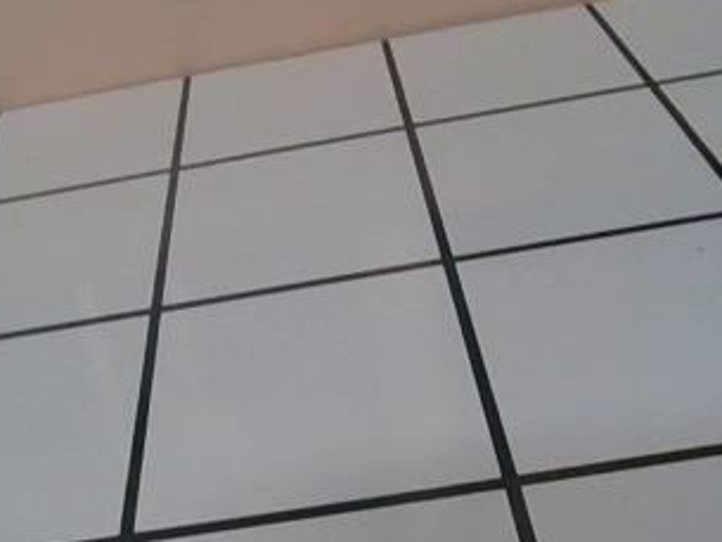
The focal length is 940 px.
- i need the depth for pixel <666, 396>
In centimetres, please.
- 25.2 centimetres.
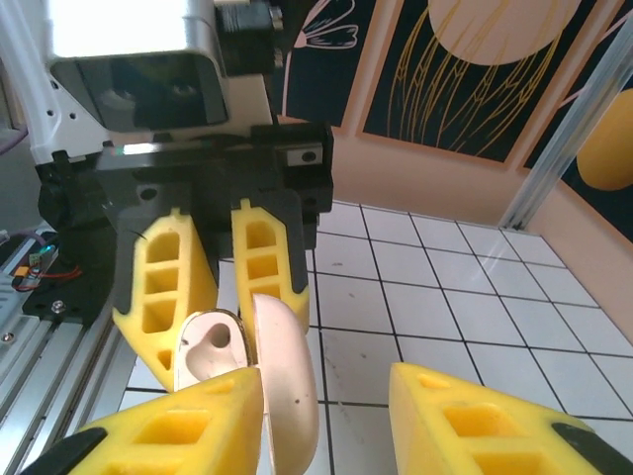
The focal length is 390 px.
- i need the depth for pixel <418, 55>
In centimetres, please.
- 66.3 centimetres.
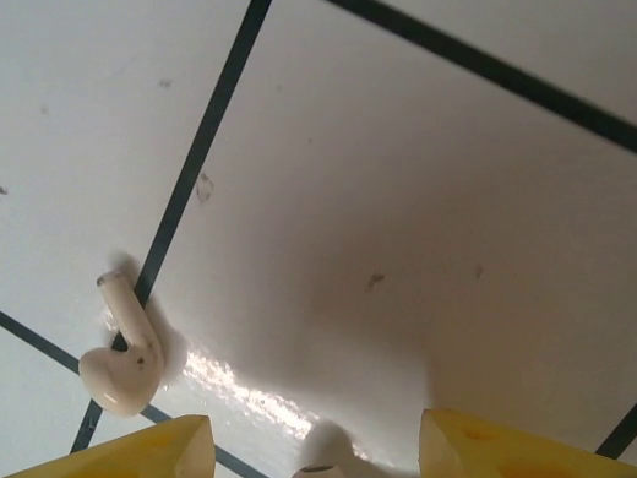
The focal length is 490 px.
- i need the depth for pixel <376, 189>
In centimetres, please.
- 9.4 centimetres.
